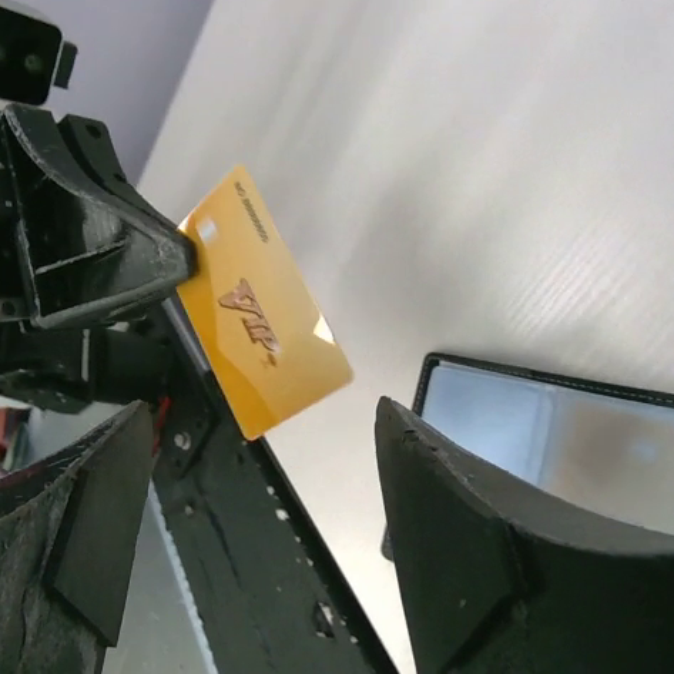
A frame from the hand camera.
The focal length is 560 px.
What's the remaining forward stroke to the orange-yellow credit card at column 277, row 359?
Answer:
approximately 3.1 cm
